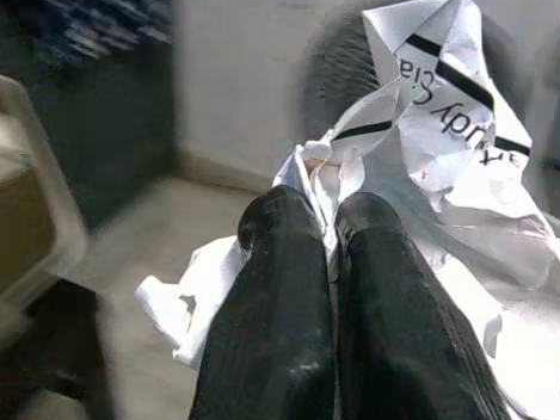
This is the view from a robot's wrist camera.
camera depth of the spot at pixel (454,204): 107 millimeters
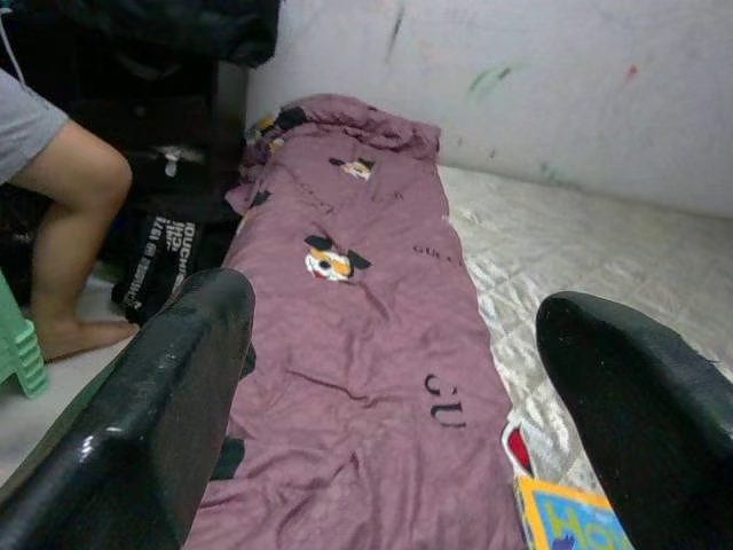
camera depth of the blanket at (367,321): 684 millimeters
